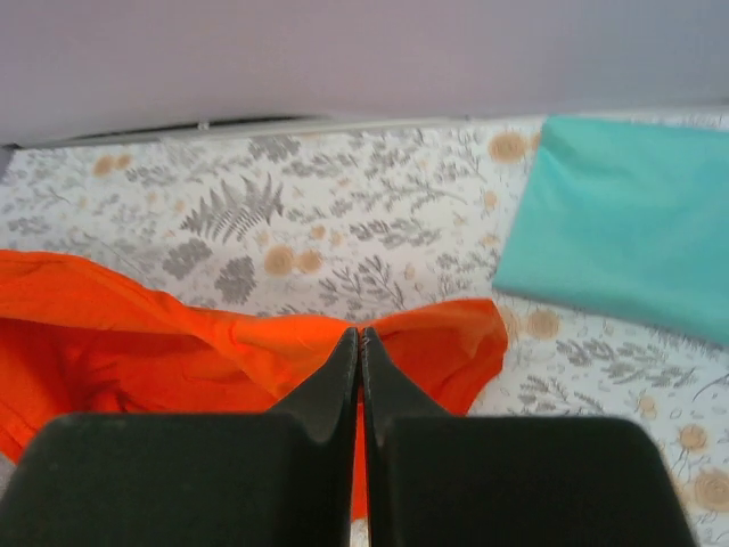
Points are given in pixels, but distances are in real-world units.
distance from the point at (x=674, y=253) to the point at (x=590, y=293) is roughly 75 mm
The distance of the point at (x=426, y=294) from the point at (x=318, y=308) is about 121 mm.
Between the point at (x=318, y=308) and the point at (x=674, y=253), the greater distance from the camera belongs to the point at (x=318, y=308).
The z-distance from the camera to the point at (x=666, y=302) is 361 mm.
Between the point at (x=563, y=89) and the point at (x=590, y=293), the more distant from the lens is the point at (x=563, y=89).
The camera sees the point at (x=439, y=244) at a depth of 478 mm.
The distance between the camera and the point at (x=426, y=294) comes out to 463 mm.
